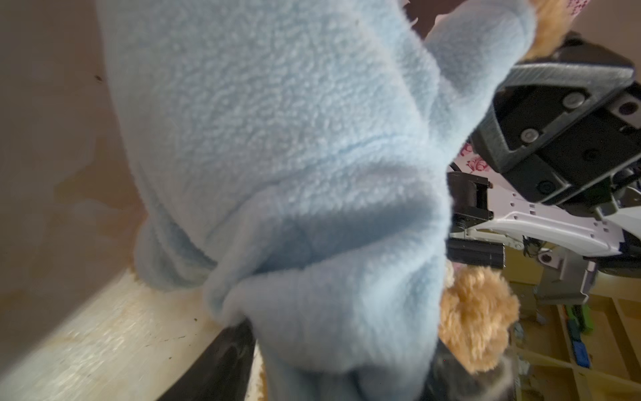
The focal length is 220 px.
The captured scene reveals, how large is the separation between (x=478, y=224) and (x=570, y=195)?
0.744 ft

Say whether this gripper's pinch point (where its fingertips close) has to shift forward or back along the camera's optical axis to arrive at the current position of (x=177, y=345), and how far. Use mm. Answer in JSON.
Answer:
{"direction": "forward", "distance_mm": 37}

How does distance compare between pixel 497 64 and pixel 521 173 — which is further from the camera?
pixel 521 173

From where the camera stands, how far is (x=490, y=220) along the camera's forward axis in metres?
0.326

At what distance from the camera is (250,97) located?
5.2 cm

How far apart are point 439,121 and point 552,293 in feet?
3.039

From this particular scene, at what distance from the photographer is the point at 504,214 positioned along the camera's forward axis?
0.325 metres

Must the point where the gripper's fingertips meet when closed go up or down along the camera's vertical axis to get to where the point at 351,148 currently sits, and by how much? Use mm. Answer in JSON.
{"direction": "up", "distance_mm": 60}

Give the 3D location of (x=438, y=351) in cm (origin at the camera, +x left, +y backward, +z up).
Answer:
(-3.4, -6.7, -4.5)

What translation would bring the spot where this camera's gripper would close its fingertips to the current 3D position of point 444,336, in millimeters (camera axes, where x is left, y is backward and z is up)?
(-107, -104, -69)

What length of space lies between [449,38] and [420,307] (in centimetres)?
7.7

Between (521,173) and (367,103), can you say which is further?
(521,173)

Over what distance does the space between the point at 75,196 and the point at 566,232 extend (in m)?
0.508

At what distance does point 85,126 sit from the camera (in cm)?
9.9

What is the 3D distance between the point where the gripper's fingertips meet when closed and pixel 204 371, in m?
0.046

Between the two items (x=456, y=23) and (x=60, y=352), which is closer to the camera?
(x=456, y=23)

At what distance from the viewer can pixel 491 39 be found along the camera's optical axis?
70 mm

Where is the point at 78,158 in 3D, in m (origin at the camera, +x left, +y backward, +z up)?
(0.107, -0.098, 0.013)

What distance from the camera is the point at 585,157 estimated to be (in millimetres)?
117

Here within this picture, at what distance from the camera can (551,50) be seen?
0.308 ft

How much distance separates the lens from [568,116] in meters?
0.110

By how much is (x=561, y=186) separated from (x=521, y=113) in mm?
46

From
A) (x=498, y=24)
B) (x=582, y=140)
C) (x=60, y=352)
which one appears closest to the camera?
(x=498, y=24)

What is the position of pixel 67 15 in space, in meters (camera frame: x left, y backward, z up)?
(0.109, -0.095, 0.069)

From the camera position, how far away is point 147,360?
0.119 metres

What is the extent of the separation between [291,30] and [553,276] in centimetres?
99.7

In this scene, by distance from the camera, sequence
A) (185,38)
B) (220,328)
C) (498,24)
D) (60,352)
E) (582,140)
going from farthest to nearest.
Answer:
(220,328), (582,140), (60,352), (498,24), (185,38)
